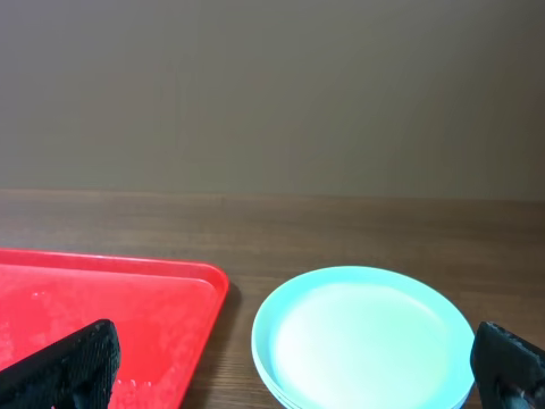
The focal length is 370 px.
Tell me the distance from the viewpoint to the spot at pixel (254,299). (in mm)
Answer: Close to 390 millimeters.
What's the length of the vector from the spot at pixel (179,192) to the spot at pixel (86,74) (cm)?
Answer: Estimated: 23.1 centimeters.
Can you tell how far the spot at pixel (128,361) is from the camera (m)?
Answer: Looks like 0.320 meters.
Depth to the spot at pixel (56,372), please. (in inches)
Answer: The depth is 2.9 inches.
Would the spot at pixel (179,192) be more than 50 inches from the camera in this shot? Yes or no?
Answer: no
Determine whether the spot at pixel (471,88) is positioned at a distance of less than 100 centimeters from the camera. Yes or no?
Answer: yes
